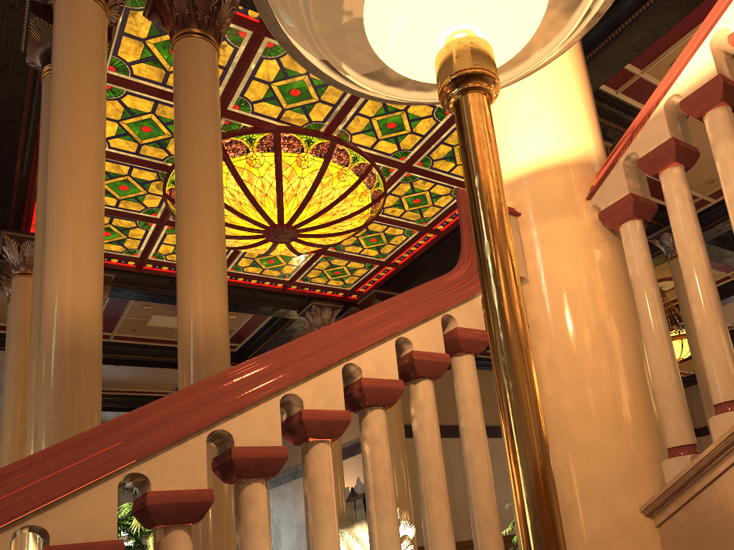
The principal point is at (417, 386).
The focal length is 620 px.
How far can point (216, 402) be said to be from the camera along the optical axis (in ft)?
3.40

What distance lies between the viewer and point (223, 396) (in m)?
1.05

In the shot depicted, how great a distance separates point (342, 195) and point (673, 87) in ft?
23.4

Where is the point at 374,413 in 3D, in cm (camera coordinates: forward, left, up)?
(123, 8, -5)

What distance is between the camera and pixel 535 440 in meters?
0.70

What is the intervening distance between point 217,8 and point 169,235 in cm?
473

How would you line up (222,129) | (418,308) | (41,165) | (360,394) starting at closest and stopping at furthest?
(360,394) → (418,308) → (41,165) → (222,129)

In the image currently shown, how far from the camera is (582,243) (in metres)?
1.55

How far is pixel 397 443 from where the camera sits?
35.4 feet

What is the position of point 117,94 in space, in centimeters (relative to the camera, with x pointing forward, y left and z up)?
(651, 316, 304)

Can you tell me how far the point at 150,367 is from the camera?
1474 centimetres

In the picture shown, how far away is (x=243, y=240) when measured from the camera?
8.69 meters

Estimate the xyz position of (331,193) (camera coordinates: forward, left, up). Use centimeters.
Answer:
(803, 113, 248)

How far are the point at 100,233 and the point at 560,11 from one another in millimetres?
3970

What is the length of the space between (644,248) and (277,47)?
233 inches

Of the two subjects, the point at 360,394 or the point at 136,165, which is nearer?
the point at 360,394

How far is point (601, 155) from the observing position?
5.51 feet

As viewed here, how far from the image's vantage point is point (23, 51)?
214 inches

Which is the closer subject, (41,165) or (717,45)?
(717,45)

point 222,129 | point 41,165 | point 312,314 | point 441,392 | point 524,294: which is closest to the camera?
point 524,294

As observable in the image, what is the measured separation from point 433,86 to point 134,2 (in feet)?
19.4

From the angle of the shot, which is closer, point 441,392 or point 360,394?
point 360,394

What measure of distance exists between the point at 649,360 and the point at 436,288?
0.53m
